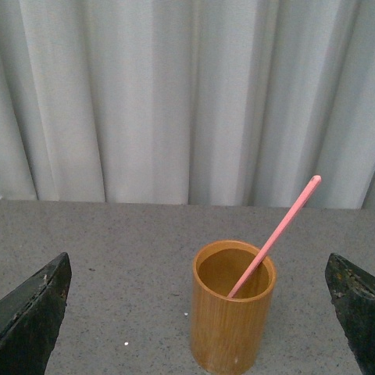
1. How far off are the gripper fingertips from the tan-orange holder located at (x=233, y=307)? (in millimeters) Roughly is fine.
206
